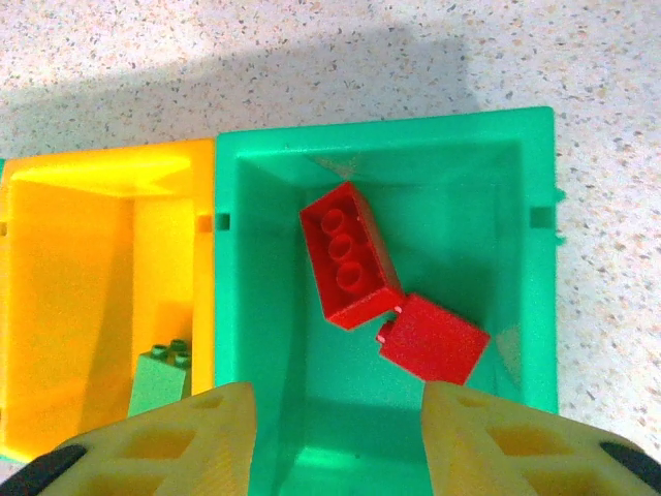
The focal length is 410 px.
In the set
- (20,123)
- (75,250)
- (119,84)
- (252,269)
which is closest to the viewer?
(252,269)

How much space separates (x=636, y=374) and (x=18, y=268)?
296mm

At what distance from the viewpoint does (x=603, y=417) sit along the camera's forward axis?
0.612ft

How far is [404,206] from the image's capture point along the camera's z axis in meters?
0.210

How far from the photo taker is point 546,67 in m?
0.197

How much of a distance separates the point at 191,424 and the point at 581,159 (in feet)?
0.665

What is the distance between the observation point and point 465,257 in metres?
0.201

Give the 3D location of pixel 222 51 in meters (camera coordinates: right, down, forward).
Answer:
(-0.068, -0.126, 0.251)

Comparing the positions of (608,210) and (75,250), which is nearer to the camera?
(608,210)

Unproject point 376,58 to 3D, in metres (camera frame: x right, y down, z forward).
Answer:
(0.025, -0.107, 0.222)

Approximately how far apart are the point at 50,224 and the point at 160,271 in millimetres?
65

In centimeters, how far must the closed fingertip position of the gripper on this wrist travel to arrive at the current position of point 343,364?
13.0

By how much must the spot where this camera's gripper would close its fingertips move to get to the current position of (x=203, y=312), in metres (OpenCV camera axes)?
(-0.052, -0.011, 0.066)

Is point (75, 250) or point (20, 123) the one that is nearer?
point (75, 250)

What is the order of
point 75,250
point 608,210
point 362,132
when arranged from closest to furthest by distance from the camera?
point 362,132
point 608,210
point 75,250

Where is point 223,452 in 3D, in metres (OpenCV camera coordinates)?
(-0.018, 0.034, 0.068)

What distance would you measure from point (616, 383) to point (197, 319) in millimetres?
190

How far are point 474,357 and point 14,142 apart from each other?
0.351 meters

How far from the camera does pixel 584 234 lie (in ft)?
0.626

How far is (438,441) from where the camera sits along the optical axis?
0.263 feet

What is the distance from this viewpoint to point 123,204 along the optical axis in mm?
251

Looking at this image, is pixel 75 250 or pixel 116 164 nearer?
pixel 116 164

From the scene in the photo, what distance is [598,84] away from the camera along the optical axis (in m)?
0.190

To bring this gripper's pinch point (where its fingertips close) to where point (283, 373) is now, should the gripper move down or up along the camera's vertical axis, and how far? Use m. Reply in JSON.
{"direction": "down", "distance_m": 0.024}

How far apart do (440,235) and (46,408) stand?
0.220 metres

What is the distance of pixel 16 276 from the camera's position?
19.4 cm

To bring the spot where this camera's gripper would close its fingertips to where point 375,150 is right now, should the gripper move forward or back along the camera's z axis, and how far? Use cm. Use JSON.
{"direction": "forward", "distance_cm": 4.9}
